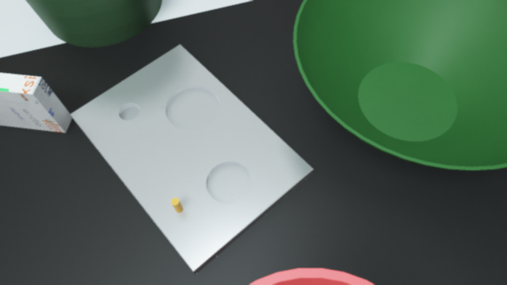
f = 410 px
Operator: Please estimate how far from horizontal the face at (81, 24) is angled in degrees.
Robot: 84 degrees
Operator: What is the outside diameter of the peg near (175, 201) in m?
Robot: 0.005 metres
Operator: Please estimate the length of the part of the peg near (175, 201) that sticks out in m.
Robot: 0.014 metres
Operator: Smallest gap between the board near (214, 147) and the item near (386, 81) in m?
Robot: 0.037 metres
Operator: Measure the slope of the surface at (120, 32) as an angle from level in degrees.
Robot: 84 degrees
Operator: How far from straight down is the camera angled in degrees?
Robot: 29 degrees
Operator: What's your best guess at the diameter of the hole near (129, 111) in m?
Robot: 0.015 metres
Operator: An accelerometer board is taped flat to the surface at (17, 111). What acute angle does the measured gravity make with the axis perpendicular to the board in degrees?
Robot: 90 degrees
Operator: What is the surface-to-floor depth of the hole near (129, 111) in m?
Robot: 0.006 metres
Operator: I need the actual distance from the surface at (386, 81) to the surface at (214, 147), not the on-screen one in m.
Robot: 0.140 metres
